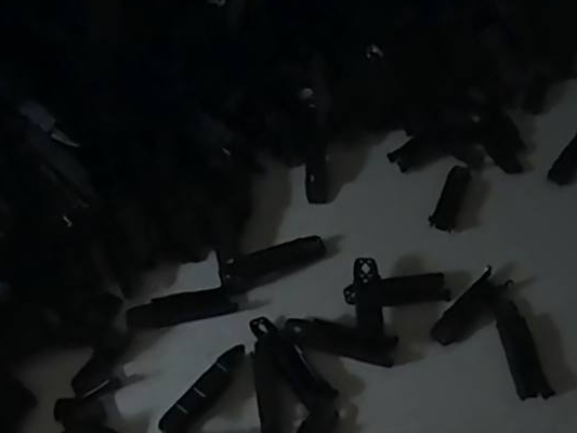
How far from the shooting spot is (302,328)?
14.96 inches

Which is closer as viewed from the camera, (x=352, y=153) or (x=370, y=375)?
(x=370, y=375)

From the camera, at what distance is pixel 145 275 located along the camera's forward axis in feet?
1.327

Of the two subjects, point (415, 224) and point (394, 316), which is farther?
point (415, 224)

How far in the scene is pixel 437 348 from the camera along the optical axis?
37.2 cm

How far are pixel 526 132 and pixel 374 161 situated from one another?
13.0 cm

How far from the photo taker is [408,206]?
45.2cm

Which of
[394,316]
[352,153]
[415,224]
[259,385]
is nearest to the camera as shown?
[259,385]

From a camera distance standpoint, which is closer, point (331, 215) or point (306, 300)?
point (306, 300)

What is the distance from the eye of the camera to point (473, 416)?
1.112ft

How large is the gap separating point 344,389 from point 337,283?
70 mm

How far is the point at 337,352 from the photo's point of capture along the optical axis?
37.0cm

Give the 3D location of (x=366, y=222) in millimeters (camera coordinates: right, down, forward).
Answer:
(54, 4, 440)

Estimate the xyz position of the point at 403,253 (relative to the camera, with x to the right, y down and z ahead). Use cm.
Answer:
(7.6, 2.5, 42.5)

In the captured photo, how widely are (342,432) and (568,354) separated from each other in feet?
0.469

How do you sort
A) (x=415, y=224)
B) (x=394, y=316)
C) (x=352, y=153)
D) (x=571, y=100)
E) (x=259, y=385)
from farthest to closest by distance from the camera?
(x=571, y=100), (x=352, y=153), (x=415, y=224), (x=394, y=316), (x=259, y=385)

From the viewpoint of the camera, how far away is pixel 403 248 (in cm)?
42.7

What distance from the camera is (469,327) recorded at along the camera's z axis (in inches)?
14.97

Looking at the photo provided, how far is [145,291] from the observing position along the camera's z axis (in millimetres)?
399

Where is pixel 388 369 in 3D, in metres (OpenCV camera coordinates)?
(0.056, 0.086, 0.360)

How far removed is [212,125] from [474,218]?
0.193 metres

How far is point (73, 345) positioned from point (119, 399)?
0.044 m

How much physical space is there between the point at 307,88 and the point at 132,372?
257 mm
